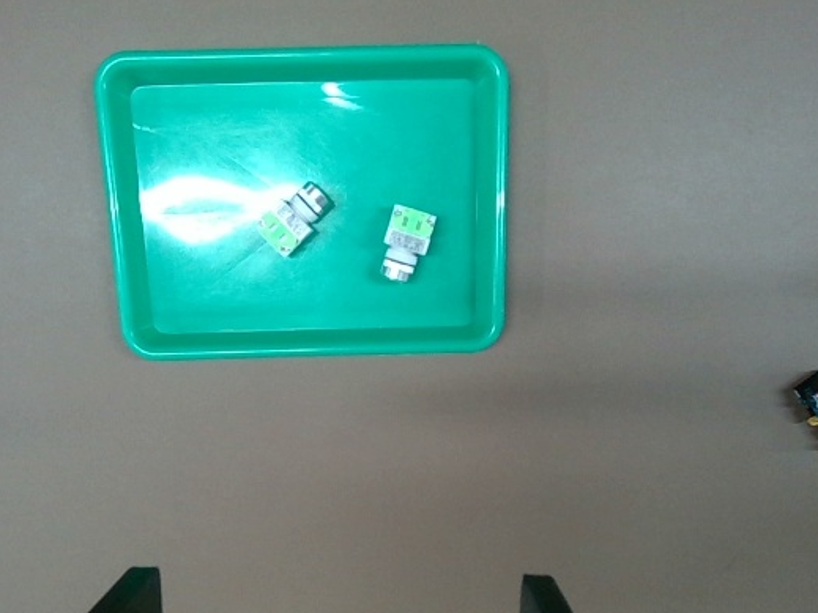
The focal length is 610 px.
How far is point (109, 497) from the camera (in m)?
0.594
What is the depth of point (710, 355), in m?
0.578
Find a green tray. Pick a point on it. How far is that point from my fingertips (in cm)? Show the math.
Where the fingertips would meet: pixel (341, 609), depth ≈ 16.4 cm
Green tray: pixel (211, 134), depth ≈ 52.3 cm
Forward = object depth − fingertip depth = 52.3 − 16.4 = 35.9 cm
Right of the fingertips ≈ -13.4 cm
Down from the fingertips ≈ -27.2 cm
Straight-line distance = √(forward² + right² + down²) = √(35.9² + (-13.4)² + (-27.2)²) = 47.0 cm
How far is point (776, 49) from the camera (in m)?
0.518
